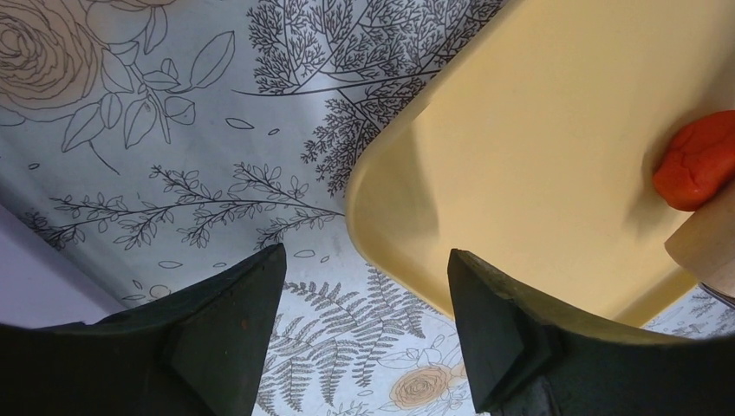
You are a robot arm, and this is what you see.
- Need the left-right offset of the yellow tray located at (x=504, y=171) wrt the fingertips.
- right: 2.4 inches
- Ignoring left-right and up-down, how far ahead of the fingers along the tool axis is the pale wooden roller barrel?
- 0.5 inches
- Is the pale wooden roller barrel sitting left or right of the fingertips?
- right
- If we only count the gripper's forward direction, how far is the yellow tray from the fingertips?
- 1.4 inches
